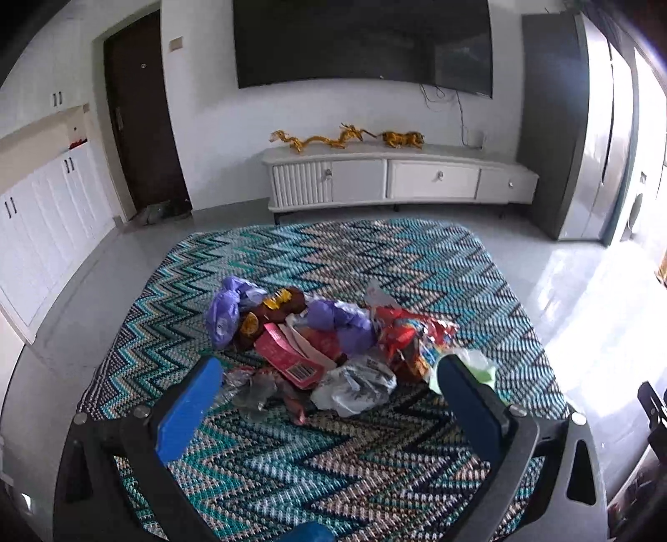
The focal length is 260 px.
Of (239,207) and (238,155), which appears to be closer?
(238,155)

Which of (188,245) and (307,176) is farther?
(307,176)

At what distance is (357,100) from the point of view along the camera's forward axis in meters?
1.186

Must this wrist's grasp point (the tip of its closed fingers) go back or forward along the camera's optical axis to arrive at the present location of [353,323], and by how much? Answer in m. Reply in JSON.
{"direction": "forward", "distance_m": 0.092}

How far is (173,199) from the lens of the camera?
1.858m

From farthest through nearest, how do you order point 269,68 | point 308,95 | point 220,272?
point 308,95
point 269,68
point 220,272

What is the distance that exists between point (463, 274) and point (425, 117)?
4.706 feet

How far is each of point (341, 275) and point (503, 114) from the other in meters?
1.913

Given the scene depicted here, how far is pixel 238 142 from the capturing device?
1.275 metres

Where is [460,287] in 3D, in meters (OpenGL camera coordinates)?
(0.182, -0.009, -0.325)

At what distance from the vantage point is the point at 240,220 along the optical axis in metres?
1.421

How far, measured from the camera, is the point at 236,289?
28.6 cm

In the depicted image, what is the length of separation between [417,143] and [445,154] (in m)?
0.177

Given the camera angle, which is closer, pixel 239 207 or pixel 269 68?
pixel 269 68

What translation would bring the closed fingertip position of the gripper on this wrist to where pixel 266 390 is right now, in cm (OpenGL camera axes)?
(-5.6, -6.2, -7.6)

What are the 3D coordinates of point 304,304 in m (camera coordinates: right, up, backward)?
(-0.027, -0.025, -0.271)

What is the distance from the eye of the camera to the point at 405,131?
133.7cm

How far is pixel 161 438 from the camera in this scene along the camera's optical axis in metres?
0.054

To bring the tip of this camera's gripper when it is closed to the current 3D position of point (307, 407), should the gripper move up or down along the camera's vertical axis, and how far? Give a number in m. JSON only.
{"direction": "down", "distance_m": 0.081}

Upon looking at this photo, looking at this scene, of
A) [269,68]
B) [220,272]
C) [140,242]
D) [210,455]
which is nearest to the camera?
[210,455]

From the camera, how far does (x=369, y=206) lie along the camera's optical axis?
1.485 metres

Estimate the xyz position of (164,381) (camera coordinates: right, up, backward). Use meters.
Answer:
(-0.190, -0.116, -0.233)

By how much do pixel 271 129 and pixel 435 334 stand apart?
1.447 meters

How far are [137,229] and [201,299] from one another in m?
2.005

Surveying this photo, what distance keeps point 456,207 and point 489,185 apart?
0.292 m

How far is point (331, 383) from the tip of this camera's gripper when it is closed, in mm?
80

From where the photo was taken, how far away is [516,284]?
97.7 centimetres
